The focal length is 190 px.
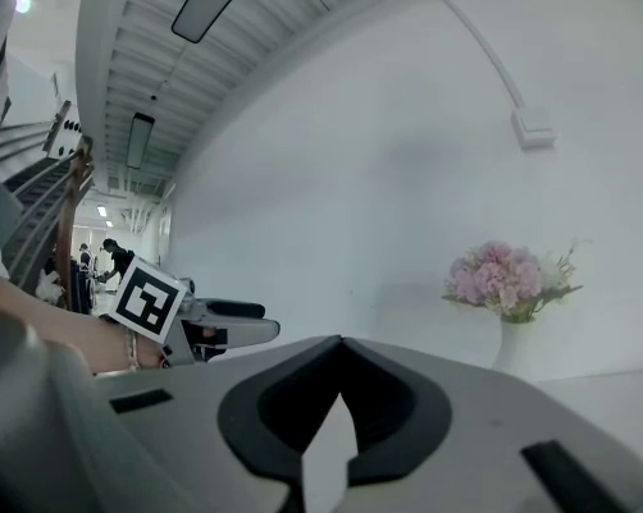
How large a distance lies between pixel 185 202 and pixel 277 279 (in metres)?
1.720

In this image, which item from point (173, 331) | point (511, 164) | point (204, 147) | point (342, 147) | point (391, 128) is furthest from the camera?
point (204, 147)

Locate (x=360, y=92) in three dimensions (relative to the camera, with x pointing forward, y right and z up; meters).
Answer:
(0.536, 0.129, 0.581)

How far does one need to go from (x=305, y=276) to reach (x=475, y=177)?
23.07 inches

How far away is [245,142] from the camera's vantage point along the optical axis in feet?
3.300

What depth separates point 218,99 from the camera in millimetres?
1454

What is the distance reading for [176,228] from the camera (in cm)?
194.3

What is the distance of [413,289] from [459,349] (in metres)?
0.187

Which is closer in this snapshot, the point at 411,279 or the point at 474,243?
the point at 474,243

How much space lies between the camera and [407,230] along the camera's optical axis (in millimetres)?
457

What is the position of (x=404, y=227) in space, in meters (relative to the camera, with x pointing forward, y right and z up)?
(0.463, 0.212, 0.075)

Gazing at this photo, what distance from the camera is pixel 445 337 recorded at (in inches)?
15.54

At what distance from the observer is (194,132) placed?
6.266 ft

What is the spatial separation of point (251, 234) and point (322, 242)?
42.8 cm

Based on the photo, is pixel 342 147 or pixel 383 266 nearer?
pixel 383 266

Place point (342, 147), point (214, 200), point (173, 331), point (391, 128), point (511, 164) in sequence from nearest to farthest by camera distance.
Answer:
point (173, 331)
point (511, 164)
point (391, 128)
point (342, 147)
point (214, 200)

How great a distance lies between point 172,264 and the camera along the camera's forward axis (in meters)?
2.006

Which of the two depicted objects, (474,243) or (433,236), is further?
(433,236)

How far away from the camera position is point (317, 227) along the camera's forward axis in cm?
64.3

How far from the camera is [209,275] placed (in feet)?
3.969

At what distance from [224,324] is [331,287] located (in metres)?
0.420

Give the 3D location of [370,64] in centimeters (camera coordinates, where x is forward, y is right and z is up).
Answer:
(50.6, 17.0, 71.9)

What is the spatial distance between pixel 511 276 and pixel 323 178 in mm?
592
